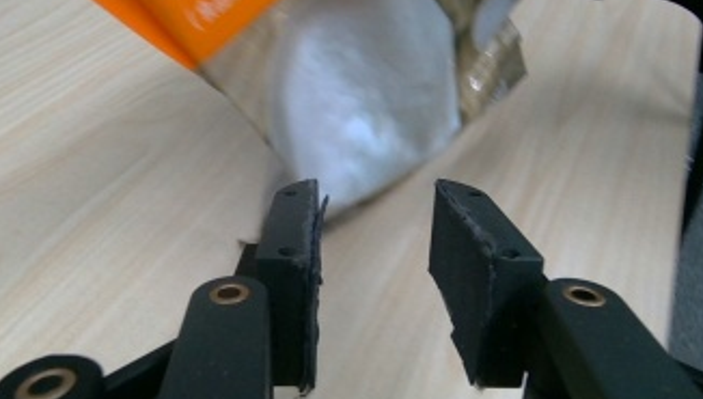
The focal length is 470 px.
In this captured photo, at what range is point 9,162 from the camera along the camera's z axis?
199mm

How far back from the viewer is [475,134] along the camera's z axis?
0.806ft

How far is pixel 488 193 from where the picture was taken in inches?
8.78

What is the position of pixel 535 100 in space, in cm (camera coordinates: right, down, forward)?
(10.5, -5.7, 26.9)

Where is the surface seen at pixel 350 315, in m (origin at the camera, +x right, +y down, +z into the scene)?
(-0.001, 0.044, 0.177)

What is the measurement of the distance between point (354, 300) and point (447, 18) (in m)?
0.108

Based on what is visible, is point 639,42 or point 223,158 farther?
point 639,42

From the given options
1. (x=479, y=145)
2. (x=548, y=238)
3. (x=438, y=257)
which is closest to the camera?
(x=438, y=257)

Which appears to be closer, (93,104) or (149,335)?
(149,335)

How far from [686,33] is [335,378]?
0.352 metres

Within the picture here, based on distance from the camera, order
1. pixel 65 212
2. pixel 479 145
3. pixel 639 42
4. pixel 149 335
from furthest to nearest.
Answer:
pixel 639 42 → pixel 479 145 → pixel 65 212 → pixel 149 335

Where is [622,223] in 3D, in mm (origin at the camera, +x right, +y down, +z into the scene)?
(126, 11, 222)

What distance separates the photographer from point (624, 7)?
0.351 metres

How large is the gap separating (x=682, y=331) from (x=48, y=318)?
1068 mm

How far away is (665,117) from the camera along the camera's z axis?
275 millimetres

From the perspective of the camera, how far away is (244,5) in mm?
118

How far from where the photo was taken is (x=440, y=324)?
18.0 cm

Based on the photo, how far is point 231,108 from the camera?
236mm

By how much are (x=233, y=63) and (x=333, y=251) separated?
0.094 metres

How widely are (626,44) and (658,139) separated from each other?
3.65 inches

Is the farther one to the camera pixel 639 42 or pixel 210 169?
pixel 639 42

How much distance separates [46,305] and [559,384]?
17.0cm

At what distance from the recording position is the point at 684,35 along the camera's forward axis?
1.103 ft
